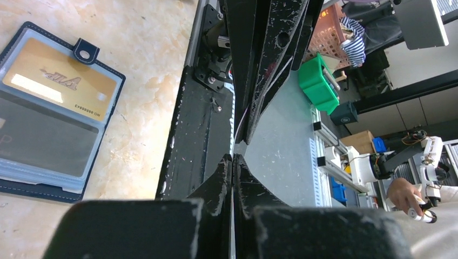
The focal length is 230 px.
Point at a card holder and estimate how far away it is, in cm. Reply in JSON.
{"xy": [61, 87], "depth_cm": 23.0}
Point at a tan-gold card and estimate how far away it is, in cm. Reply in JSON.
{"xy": [46, 74], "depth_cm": 22.3}
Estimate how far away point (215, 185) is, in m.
0.093
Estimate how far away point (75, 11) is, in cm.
27.3
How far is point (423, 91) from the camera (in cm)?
362.7
